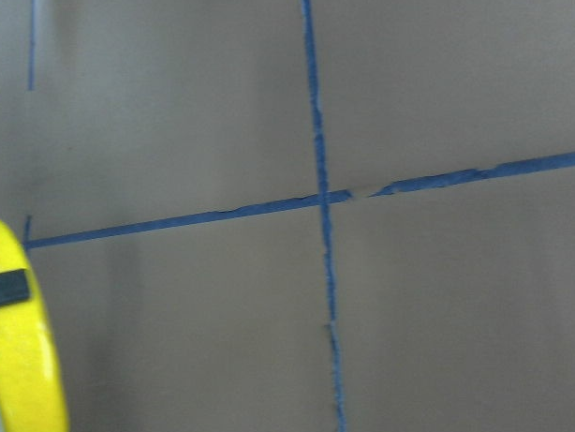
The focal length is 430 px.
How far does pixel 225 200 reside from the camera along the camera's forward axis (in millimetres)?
427

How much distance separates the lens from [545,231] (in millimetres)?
308

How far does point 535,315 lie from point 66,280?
48.3 centimetres

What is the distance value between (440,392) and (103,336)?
1.156 feet

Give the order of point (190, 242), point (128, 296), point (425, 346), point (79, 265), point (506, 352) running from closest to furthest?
1. point (506, 352)
2. point (425, 346)
3. point (190, 242)
4. point (128, 296)
5. point (79, 265)

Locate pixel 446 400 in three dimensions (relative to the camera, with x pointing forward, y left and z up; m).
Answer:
(0.325, -0.119, -0.138)

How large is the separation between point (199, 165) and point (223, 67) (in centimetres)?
10.4

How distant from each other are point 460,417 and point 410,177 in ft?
0.606

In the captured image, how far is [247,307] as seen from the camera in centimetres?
40.5

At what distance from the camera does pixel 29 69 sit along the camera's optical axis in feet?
1.915

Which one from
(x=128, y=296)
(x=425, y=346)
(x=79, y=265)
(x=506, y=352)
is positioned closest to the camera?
(x=506, y=352)

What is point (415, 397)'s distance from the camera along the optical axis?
1.098ft

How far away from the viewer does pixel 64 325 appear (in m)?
0.506

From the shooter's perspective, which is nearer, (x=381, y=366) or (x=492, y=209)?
(x=492, y=209)

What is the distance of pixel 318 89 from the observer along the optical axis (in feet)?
1.295

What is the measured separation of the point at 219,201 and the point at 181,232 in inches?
2.16

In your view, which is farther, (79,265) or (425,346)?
(79,265)

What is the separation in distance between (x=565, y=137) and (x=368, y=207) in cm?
15.0

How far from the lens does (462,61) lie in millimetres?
343

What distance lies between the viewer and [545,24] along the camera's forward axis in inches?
12.59

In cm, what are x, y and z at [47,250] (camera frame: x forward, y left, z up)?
(53.1, 29.5, -4.3)

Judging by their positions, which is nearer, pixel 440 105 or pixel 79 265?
pixel 440 105

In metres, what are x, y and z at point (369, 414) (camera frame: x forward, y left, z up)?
(0.348, -0.066, -0.159)
